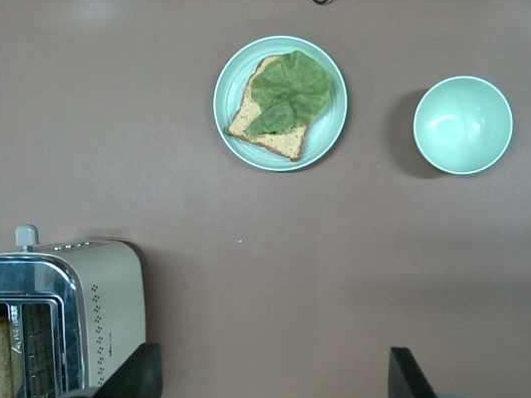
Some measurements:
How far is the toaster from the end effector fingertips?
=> 38.2 centimetres
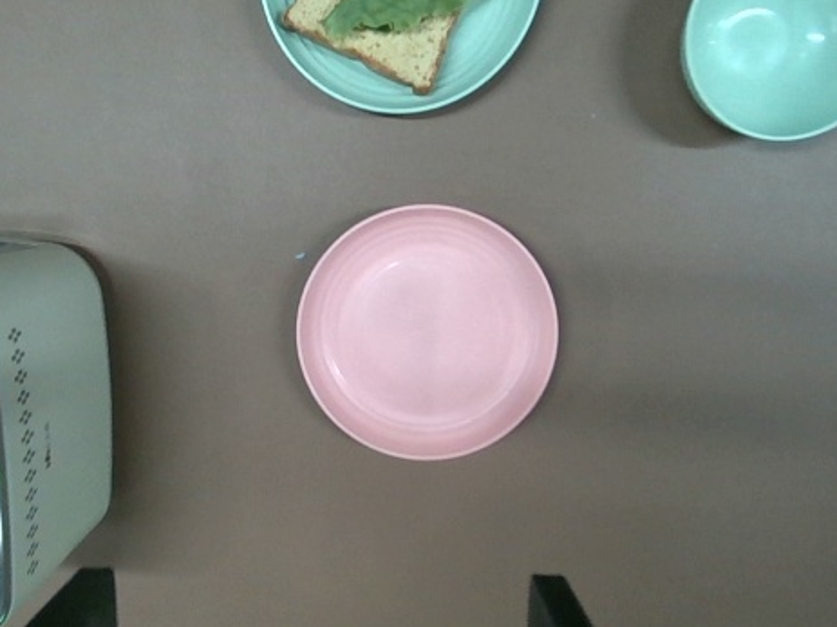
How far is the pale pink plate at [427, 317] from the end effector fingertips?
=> 40.5 centimetres
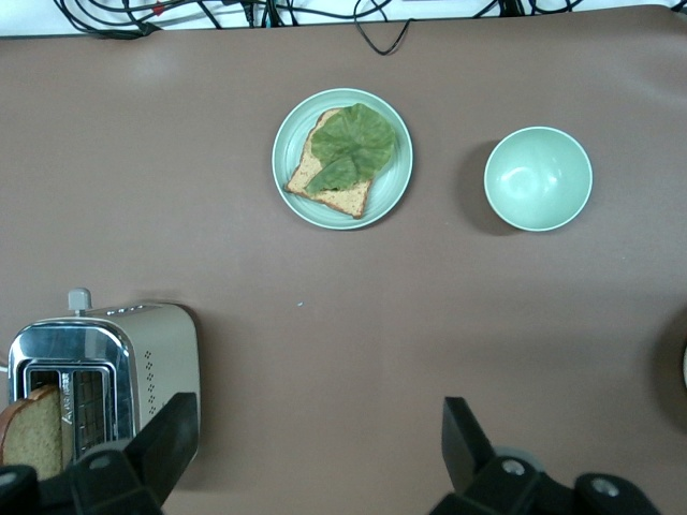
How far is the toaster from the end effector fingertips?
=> 38.5 centimetres
